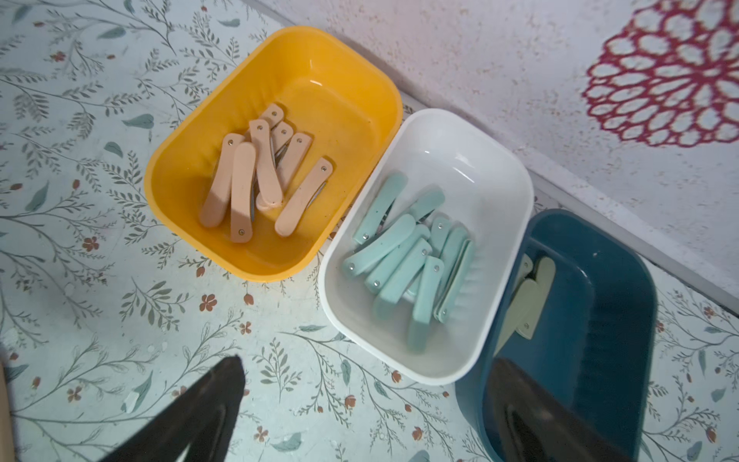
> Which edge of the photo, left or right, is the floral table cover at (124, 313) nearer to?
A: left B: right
A: left
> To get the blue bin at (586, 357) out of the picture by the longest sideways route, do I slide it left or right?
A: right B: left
B: left
